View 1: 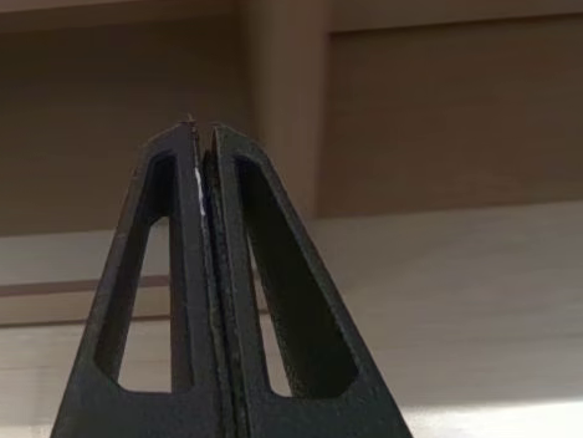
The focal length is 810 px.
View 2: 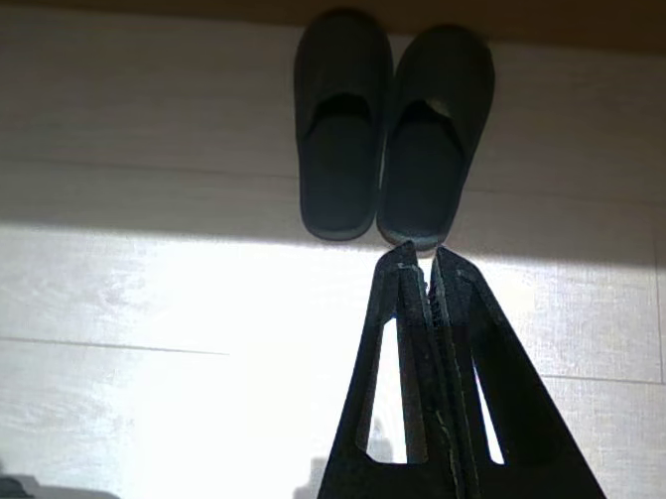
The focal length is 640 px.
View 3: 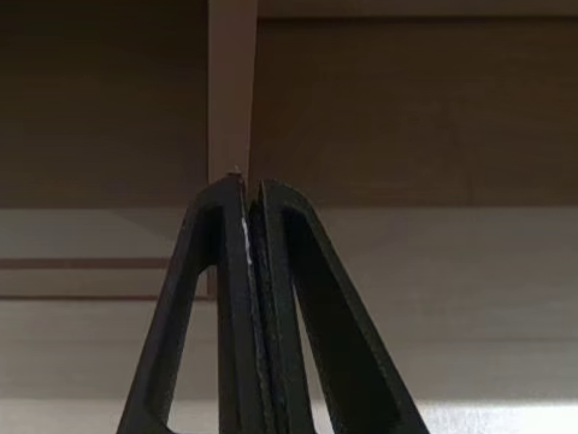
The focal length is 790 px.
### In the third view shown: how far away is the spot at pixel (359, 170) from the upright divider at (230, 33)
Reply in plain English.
The segment joining the upright divider at (230, 33) and the spot at pixel (359, 170) has a length of 17.4 in.

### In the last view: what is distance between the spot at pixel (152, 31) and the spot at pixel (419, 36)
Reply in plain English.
Going straight from the spot at pixel (152, 31) to the spot at pixel (419, 36) covers 16.1 in.

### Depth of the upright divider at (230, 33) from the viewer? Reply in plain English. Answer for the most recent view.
Along the camera's viewing axis, the upright divider at (230, 33) is 24.8 in out.

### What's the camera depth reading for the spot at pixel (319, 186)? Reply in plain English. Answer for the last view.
The distance from the camera to the spot at pixel (319, 186) comes out to 39.4 in.

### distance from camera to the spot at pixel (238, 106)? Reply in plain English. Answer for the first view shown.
The z-distance from the camera to the spot at pixel (238, 106) is 41.5 in.

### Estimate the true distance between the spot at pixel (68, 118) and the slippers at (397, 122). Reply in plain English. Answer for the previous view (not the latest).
A string stretched from the spot at pixel (68, 118) to the slippers at (397, 122) would measure 14.3 in.

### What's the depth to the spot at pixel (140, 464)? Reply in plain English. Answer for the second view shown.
The camera sees the spot at pixel (140, 464) at a depth of 24.3 in.

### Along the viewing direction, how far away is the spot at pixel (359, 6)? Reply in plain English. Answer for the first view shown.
The spot at pixel (359, 6) lies at roughly 50.0 in from the camera.

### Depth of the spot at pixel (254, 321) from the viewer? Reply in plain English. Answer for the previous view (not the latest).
Judging by eye, the spot at pixel (254, 321) is 25.9 in from the camera.

